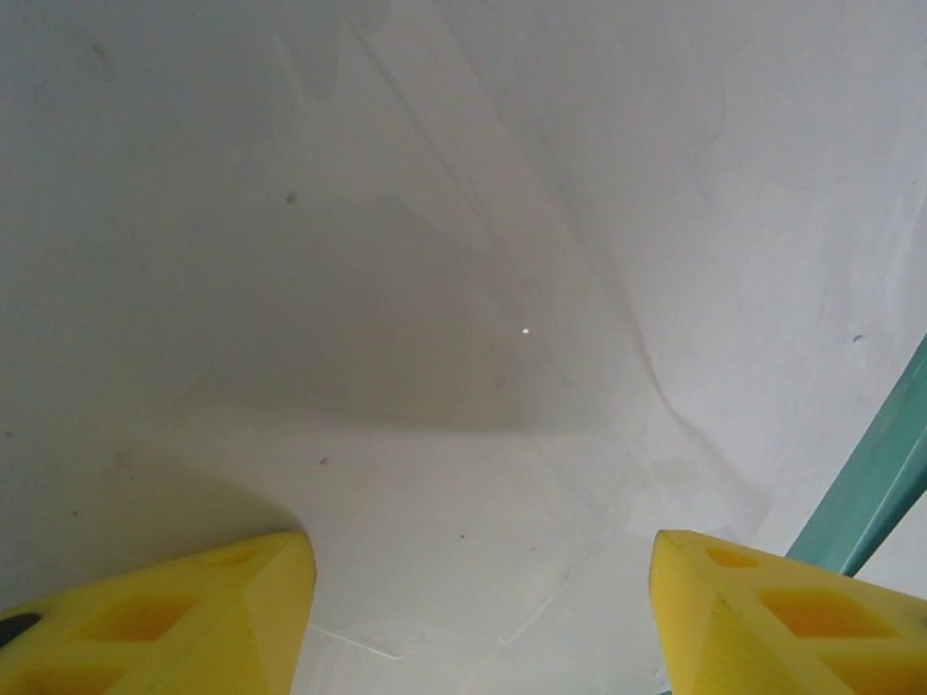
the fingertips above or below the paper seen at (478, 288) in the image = below
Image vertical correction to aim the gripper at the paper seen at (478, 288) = up
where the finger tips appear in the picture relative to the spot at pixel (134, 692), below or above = above
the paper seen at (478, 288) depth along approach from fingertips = 1.3 centimetres
